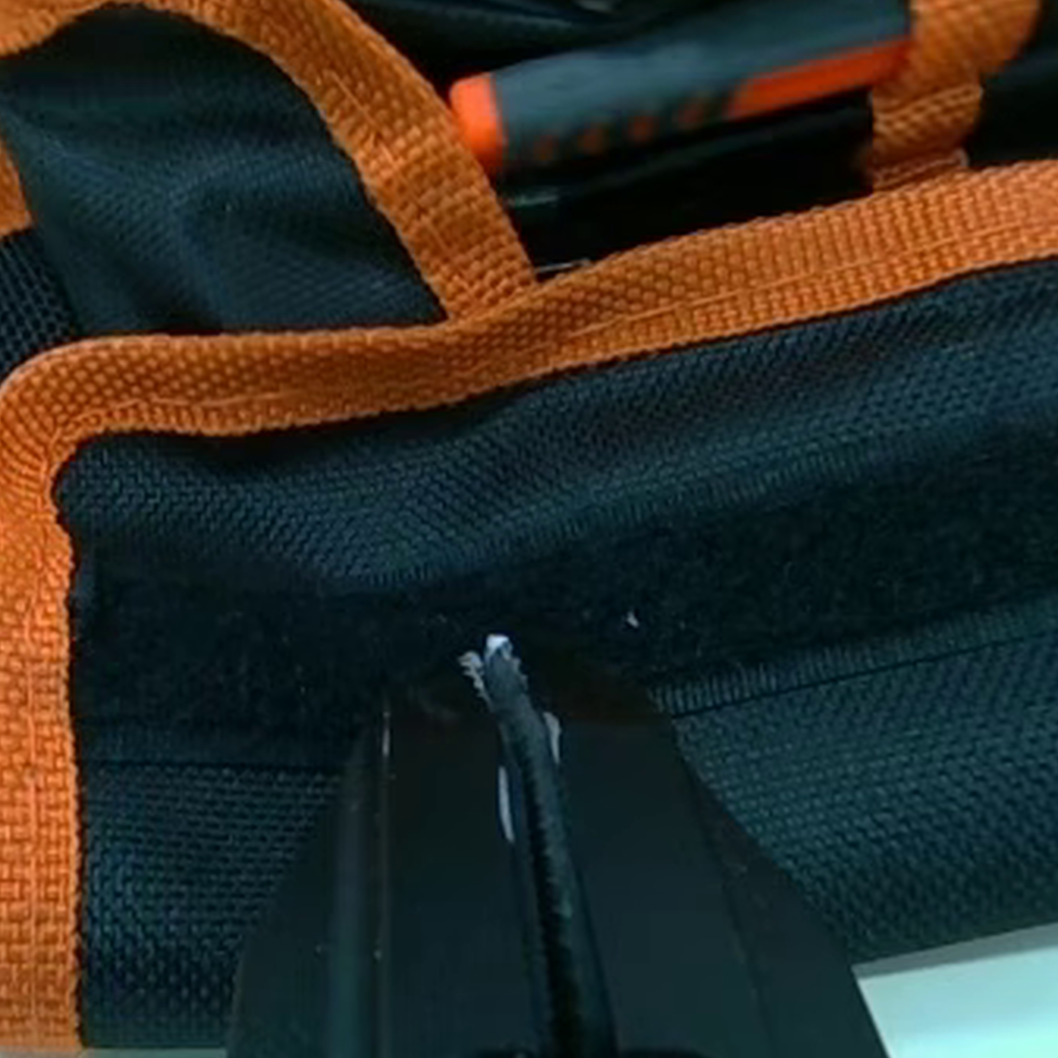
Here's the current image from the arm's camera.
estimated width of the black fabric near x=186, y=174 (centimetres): 2.7
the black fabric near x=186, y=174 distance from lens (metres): 0.104
